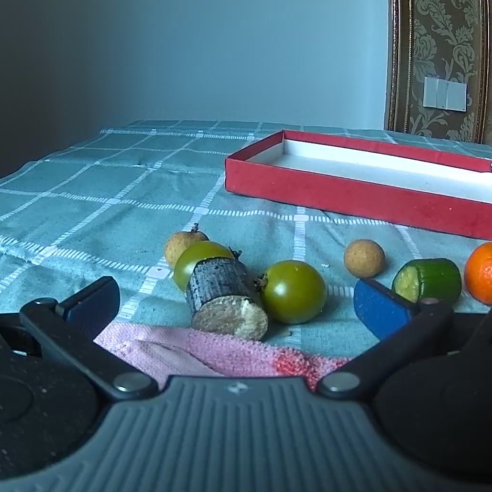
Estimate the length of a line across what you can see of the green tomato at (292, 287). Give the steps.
Real size ≈ 3.3 cm
Opposite edges: (288, 260), (299, 323)
Size in the image = √((299 − 288)² + (323 − 260)²) = 64 px
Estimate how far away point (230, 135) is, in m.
0.628
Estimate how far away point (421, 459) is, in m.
0.037
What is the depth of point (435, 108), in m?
0.928
